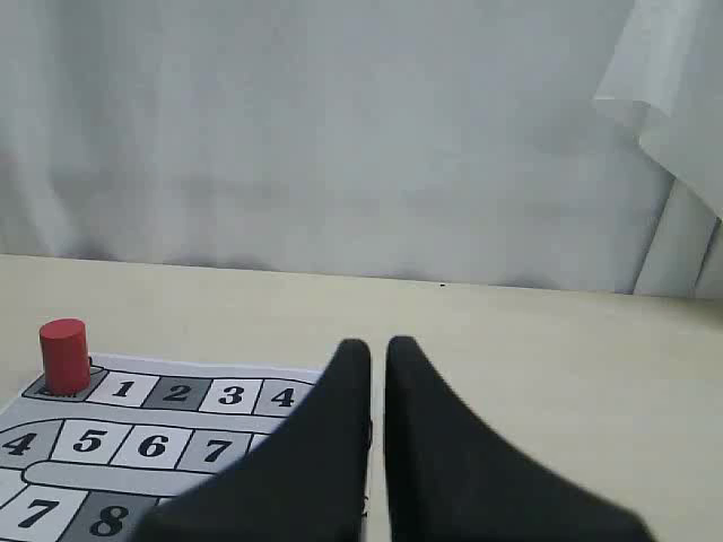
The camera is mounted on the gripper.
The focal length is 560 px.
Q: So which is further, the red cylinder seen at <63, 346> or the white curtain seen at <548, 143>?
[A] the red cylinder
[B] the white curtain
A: B
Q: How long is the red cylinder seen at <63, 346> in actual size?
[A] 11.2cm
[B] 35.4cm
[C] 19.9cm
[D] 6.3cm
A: D
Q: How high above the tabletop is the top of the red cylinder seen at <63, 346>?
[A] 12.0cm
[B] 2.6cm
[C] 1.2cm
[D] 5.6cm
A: D
